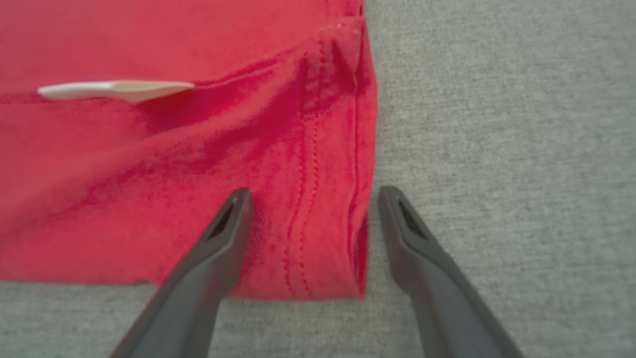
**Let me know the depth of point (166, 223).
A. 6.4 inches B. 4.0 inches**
B

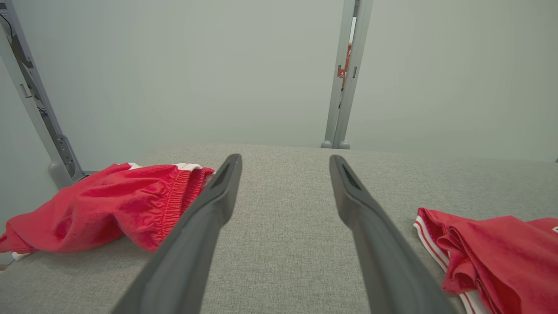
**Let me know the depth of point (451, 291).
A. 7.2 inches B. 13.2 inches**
A

